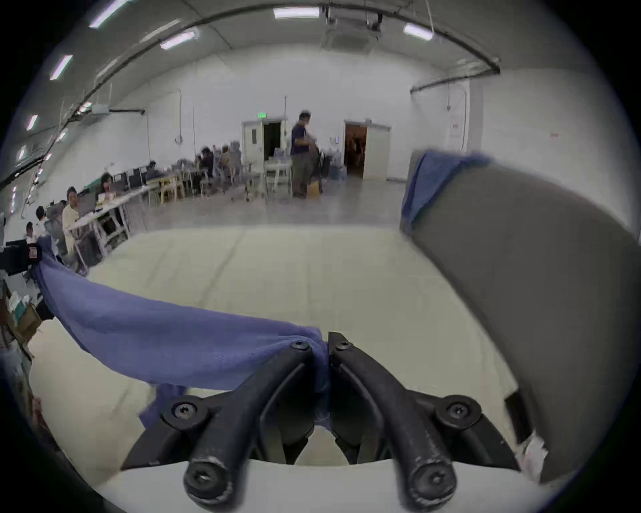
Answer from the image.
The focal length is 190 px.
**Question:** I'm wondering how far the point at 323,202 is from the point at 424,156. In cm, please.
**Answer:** About 289.6 cm

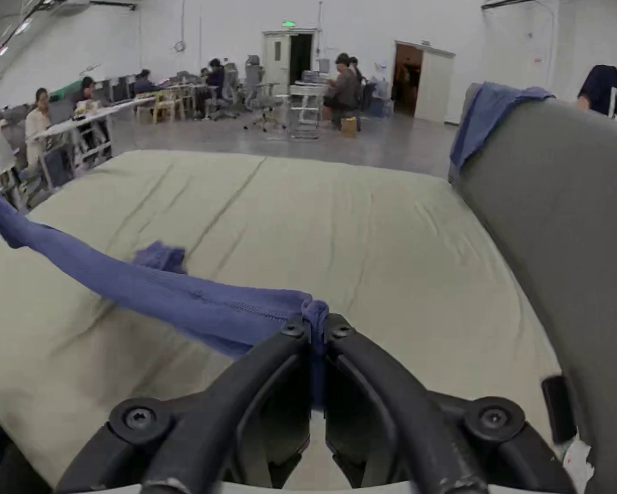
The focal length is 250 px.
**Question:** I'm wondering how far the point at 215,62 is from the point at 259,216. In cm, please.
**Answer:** About 468.7 cm

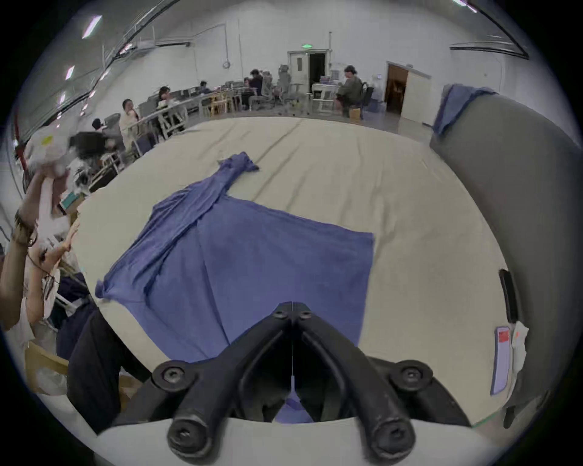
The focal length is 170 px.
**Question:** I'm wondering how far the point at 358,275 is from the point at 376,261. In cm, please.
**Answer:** About 5.2 cm

